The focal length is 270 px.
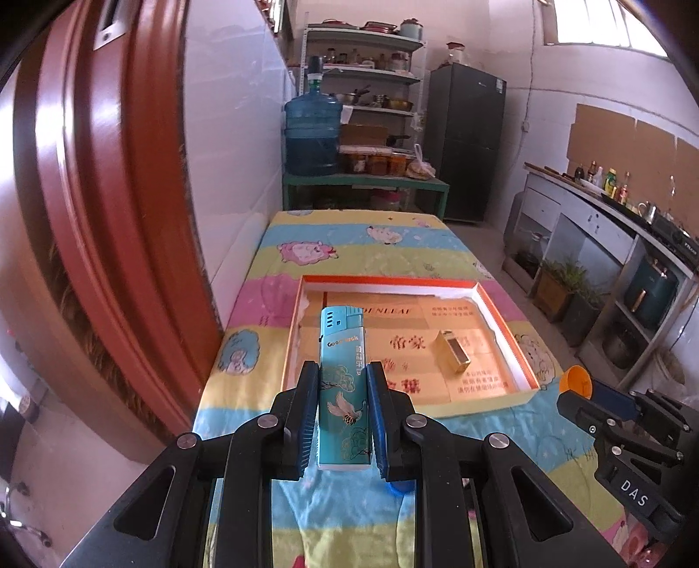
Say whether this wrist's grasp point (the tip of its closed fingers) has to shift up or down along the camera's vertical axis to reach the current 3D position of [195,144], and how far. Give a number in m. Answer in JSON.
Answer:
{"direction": "up", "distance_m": 0.206}

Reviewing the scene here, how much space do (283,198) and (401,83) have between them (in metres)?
1.857

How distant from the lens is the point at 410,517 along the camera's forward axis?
17.6cm

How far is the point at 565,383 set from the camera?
0.441 feet

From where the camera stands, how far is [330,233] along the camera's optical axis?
0.628 m

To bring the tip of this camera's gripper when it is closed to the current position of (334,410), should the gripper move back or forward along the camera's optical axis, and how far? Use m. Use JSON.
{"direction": "back", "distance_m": 0.022}

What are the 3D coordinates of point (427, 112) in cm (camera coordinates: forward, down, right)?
(188.1, -165.0, 72.7)

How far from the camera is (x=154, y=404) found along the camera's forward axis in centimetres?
31.1

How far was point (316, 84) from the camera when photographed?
914 mm

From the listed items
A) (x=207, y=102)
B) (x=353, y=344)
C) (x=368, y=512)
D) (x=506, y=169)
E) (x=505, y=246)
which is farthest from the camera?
(x=506, y=169)

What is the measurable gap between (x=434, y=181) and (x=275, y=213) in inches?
33.34

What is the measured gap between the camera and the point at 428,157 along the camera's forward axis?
2085 millimetres

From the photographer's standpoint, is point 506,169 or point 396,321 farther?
point 506,169

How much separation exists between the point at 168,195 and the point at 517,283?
1836 mm

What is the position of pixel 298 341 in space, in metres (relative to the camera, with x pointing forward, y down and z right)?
(0.341, 0.053, -0.060)

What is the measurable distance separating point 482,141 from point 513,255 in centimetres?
110.7

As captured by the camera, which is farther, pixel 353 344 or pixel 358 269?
pixel 358 269

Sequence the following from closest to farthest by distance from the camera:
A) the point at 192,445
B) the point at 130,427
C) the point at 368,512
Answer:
the point at 192,445, the point at 368,512, the point at 130,427

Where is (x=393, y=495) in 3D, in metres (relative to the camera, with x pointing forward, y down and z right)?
(0.195, 0.178, 0.044)

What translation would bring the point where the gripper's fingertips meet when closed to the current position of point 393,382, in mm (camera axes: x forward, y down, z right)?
(169, 61, 57)

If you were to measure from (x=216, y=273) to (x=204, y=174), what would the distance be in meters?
0.132

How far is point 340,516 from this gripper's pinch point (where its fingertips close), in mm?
160

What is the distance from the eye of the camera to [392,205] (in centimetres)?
179.5

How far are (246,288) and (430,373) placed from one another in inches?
12.58

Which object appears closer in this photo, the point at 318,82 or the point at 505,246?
the point at 318,82

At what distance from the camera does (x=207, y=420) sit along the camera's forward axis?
241 millimetres

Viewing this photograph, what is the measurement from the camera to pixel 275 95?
0.724 m
